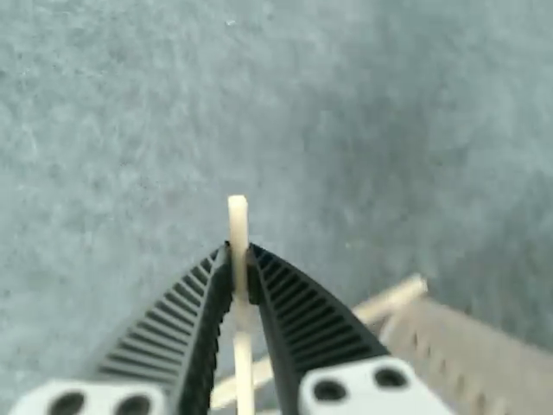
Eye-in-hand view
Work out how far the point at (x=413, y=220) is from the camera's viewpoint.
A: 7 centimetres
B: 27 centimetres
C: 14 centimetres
B
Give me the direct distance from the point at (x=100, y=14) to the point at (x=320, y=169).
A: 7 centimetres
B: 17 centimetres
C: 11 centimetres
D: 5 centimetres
B
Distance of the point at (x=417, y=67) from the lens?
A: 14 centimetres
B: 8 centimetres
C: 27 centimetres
C
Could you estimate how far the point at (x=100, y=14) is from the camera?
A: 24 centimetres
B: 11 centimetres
A
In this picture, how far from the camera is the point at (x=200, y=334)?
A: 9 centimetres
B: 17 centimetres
A
